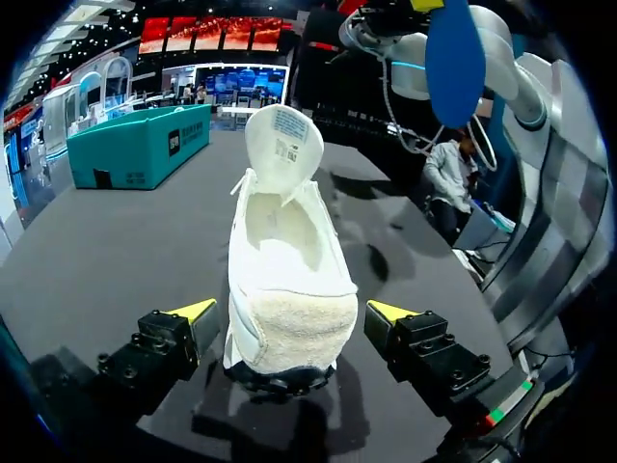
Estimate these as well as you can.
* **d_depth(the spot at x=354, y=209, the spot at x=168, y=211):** 11.1 centimeters
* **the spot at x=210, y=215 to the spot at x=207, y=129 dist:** 42.7 centimeters
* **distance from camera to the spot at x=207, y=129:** 54.6 centimeters
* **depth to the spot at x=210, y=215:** 28.9 centimeters
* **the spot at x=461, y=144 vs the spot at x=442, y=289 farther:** the spot at x=461, y=144
